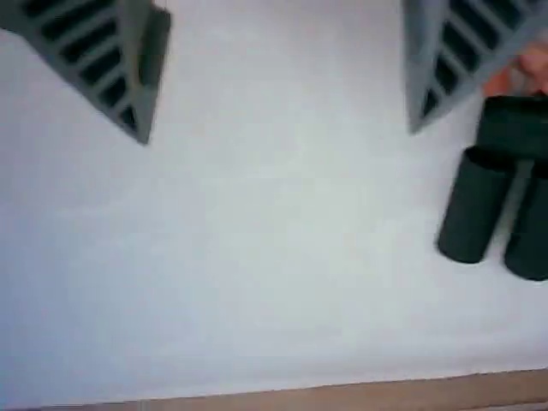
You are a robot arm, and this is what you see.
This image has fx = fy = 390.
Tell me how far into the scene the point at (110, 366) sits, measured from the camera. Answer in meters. about 0.207 meters
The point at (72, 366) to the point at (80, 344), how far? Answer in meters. about 0.011 meters
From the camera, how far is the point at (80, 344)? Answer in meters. about 0.206 meters
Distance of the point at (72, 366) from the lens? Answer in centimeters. about 20.3 centimeters
